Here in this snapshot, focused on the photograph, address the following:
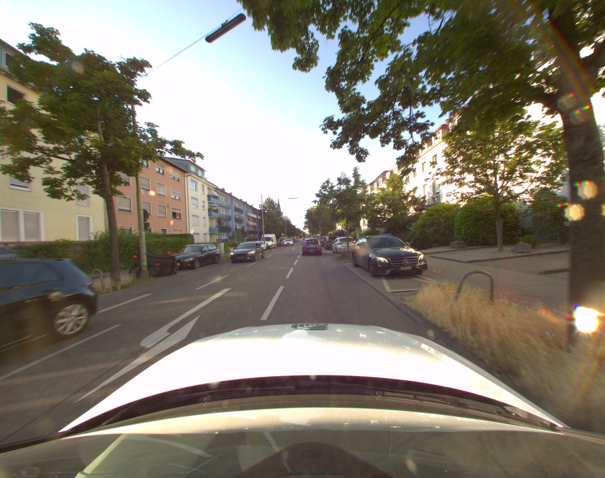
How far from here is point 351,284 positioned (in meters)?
7.34

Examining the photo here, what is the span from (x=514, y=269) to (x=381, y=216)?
18813 mm

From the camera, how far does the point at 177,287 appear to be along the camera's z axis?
803cm

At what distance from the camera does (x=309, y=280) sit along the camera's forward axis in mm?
8108

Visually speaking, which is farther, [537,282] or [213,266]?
[213,266]

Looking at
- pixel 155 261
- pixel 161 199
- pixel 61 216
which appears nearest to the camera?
pixel 155 261

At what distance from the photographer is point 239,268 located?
12764mm

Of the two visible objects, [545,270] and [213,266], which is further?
[213,266]

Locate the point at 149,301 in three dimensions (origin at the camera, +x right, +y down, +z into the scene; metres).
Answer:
(-4.41, 1.76, 6.34)

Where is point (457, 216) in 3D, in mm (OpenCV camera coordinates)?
(11196, -1600, 16862)

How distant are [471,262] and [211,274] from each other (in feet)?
39.0

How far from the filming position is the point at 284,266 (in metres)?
12.3

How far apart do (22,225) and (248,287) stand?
18.6 m

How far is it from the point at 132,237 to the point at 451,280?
1764cm

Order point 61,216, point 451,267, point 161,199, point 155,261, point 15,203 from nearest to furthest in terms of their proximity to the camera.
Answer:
point 451,267, point 155,261, point 15,203, point 61,216, point 161,199

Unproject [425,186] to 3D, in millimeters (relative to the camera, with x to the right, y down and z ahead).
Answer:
(14620, -6266, 27854)

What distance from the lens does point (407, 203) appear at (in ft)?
79.0

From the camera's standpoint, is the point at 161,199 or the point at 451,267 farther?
the point at 161,199

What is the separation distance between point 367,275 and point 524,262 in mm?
6147

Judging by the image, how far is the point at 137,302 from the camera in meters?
6.26

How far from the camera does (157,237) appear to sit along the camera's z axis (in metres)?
19.0

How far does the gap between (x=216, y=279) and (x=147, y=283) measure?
3007 millimetres

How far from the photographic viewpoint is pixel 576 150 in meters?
2.39
